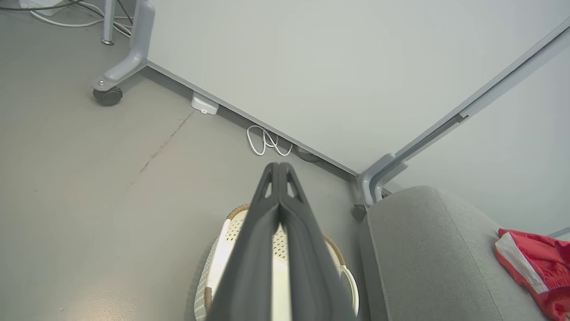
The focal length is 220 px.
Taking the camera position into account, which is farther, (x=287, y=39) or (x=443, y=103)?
(x=443, y=103)

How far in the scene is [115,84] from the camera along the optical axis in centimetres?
58.0

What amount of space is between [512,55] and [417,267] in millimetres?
657

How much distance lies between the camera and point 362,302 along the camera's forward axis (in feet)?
2.055

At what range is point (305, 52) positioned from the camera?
646 millimetres

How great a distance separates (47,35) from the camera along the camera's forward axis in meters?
0.633

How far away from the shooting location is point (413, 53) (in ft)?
2.040

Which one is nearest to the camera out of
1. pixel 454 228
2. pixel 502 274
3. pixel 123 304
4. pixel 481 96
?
pixel 123 304

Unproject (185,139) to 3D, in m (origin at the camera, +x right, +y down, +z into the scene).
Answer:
(-0.307, -0.043, 0.674)

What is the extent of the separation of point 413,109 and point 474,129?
0.254 metres

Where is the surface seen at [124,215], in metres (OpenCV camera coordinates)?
(-0.343, 0.134, 0.456)

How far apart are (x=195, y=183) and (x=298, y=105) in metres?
0.420

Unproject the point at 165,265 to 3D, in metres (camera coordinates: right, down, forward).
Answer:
(-0.246, 0.232, 0.442)

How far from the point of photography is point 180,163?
0.610 m

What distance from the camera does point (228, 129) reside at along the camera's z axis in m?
0.812

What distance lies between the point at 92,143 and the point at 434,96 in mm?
990

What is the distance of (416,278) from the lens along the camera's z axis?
1.607 ft

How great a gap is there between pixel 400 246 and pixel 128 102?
0.875 meters

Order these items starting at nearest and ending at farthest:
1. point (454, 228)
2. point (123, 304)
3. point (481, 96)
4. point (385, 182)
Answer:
point (123, 304)
point (454, 228)
point (481, 96)
point (385, 182)

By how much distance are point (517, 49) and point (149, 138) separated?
3.522 ft

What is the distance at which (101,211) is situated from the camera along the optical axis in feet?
1.434

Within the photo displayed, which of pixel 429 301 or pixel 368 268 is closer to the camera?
pixel 429 301

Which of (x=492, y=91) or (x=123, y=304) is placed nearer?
(x=123, y=304)
